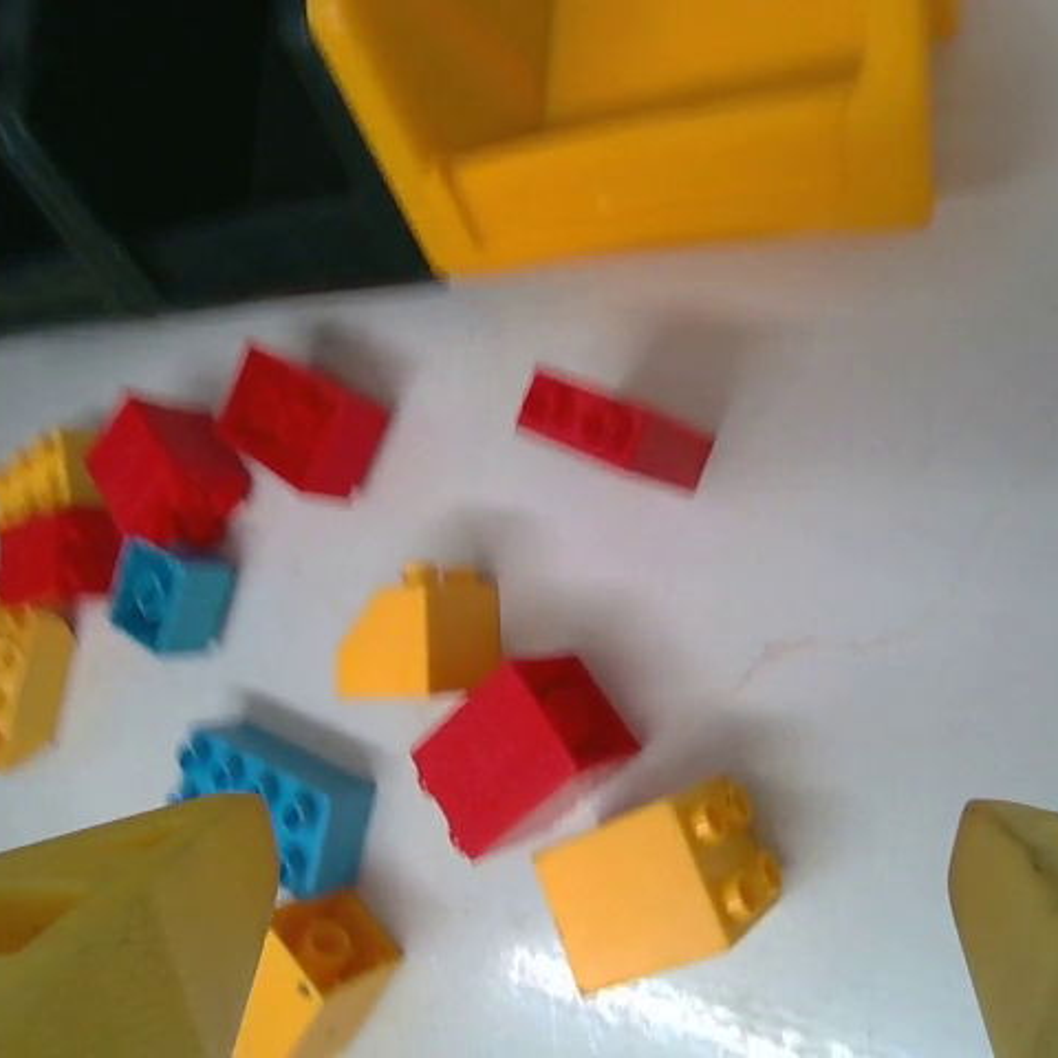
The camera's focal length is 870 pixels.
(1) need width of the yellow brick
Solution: About 3.1 centimetres
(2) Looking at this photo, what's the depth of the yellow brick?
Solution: About 17.9 centimetres
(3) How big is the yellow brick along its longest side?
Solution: About 5.1 centimetres
